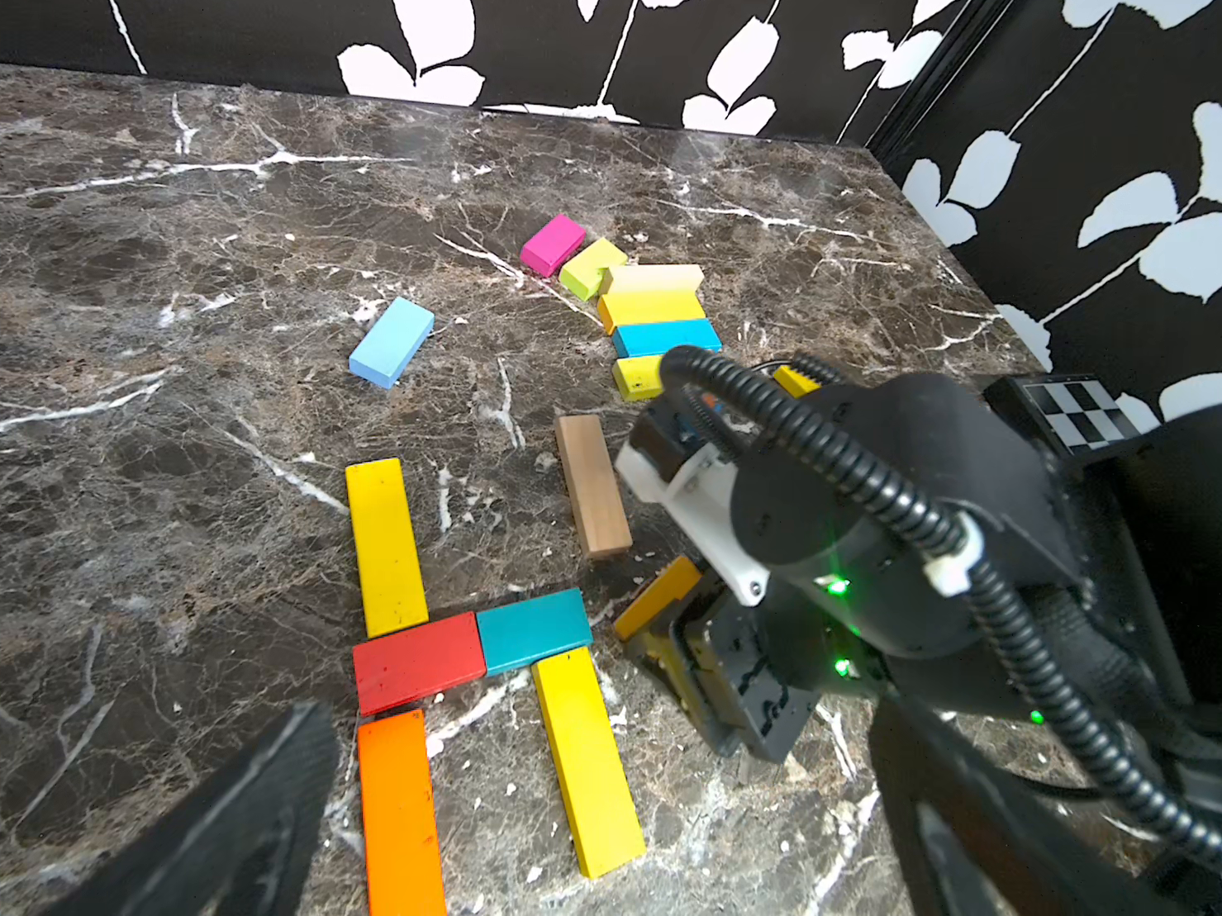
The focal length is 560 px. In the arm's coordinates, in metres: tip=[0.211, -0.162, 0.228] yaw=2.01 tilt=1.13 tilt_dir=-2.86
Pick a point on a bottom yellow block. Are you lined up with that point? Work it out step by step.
Bottom yellow block: at (587, 761)
Where the gripper would land if it went straight down: (455, 800)
Gap right in the picture: about 0.061 m
Gap up in the picture: about 0.014 m
Picture right, in the arm's axes = (cos(yaw), sin(yaw)) = (cos(2.01), sin(2.01)) = (-0.425, 0.905)
Picture up, in the arm's axes = (-sin(yaw), cos(yaw)) = (-0.905, -0.425)
Move = gap right * picture right + gap up * picture up = 0.061 * (-0.425, 0.905) + 0.014 * (-0.905, -0.425) = (-0.039, 0.049) m
Target = tip + move = (0.211, -0.162) + (-0.039, 0.049) = (0.172, -0.113) m
Distance to move = sqrt((-0.039)^2 + 0.049^2) = 0.063 m
Lined up (within 0.02 m)? 0.063 >= 0.02, so no
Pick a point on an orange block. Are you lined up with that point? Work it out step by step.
Orange block: at (401, 809)
Where the gripper would land if it went straight down: (455, 800)
Gap right in the picture: about -0.024 m
Gap up in the picture: about -0.004 m
Picture right, in the arm's axes = (cos(yaw), sin(yaw)) = (cos(2.01), sin(2.01)) = (-0.425, 0.905)
Picture up, in the arm's axes = (-sin(yaw), cos(yaw)) = (-0.905, -0.425)
Move = gap right * picture right + gap up * picture up = -0.024 * (-0.425, 0.905) + (-0.004) * (-0.905, -0.425) = (0.014, -0.020) m
Target = tip + move = (0.211, -0.162) + (0.014, -0.020) = (0.225, -0.182) m
Distance to move = sqrt(0.014^2 + (-0.020)^2) = 0.024 m
Lined up (within 0.02 m)? 0.024 >= 0.02, so no
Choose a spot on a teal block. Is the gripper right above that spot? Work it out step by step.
Teal block: at (533, 631)
Where the gripper would land if it went straight down: (455, 800)
Gap right in the picture: about 0.030 m
Gap up in the picture: about 0.070 m
Picture right, in the arm's axes = (cos(yaw), sin(yaw)) = (cos(2.01), sin(2.01)) = (-0.425, 0.905)
Picture up, in the arm's axes = (-sin(yaw), cos(yaw)) = (-0.905, -0.425)
Move = gap right * picture right + gap up * picture up = 0.030 * (-0.425, 0.905) + 0.070 * (-0.905, -0.425) = (-0.076, -0.003) m
Target = tip + move = (0.211, -0.162) + (-0.076, -0.003) = (0.135, -0.165) m
Distance to move = sqrt((-0.076)^2 + (-0.003)^2) = 0.076 m
Lined up (within 0.02 m)? 0.076 >= 0.02, so no
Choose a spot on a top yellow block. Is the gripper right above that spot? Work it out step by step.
Top yellow block: at (383, 547)
Where the gripper would land if it went straight down: (455, 800)
Gap right in the picture: about -0.054 m
Gap up in the picture: about 0.105 m
Picture right, in the arm's axes = (cos(yaw), sin(yaw)) = (cos(2.01), sin(2.01)) = (-0.425, 0.905)
Picture up, in the arm's axes = (-sin(yaw), cos(yaw)) = (-0.905, -0.425)
Move = gap right * picture right + gap up * picture up = -0.054 * (-0.425, 0.905) + 0.105 * (-0.905, -0.425) = (-0.072, -0.093) m
Target = tip + move = (0.211, -0.162) + (-0.072, -0.093) = (0.139, -0.255) m
Distance to move = sqrt((-0.072)^2 + (-0.093)^2) = 0.118 m
Lined up (within 0.02 m)? 0.118 >= 0.02, so no
